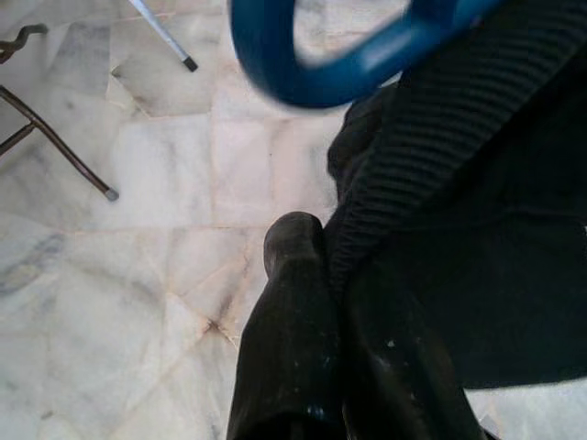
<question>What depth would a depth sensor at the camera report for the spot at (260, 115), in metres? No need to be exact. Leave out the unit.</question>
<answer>0.86</answer>
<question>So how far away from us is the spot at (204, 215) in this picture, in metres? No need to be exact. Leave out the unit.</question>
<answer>0.84</answer>
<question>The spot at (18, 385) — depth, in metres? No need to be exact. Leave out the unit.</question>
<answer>0.87</answer>
